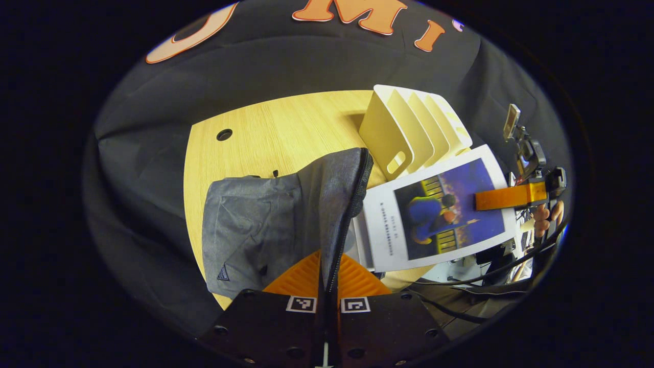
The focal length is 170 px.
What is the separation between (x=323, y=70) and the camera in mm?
470

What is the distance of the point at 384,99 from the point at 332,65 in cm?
27.8

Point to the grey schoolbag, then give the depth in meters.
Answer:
[255,225], 0.300 meters

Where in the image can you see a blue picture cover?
[439,214]

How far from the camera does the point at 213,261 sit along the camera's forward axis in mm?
241

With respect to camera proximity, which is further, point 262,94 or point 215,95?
point 262,94

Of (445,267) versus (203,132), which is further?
(445,267)

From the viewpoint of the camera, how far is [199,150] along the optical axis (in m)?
0.395

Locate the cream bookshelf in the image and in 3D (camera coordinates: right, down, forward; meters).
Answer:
(409, 128), at (0.232, -0.187, 0.386)

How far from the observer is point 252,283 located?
9.42 inches

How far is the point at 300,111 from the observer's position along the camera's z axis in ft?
1.712

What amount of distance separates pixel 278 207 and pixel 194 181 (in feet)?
0.912

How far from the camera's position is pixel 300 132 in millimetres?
471

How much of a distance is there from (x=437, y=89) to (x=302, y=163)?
83.6cm

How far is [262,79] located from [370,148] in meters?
0.457

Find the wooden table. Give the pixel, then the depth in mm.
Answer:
(255, 128), 459 mm

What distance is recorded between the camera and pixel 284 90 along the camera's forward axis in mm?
508

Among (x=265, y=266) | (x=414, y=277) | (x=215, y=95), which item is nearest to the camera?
(x=265, y=266)

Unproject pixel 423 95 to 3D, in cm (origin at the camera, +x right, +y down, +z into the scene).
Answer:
(35.1, -37.3, 41.7)

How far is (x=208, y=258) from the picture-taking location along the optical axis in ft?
0.792

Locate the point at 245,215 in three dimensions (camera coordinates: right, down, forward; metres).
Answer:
(-0.166, 0.067, 0.304)
